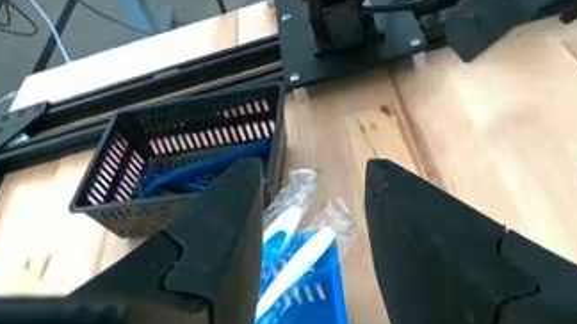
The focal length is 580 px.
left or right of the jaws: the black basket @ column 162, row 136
left
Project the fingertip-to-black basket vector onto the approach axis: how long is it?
36.3 cm
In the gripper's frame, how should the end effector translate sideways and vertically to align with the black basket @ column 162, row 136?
left: 10.0 cm, down: 15.6 cm
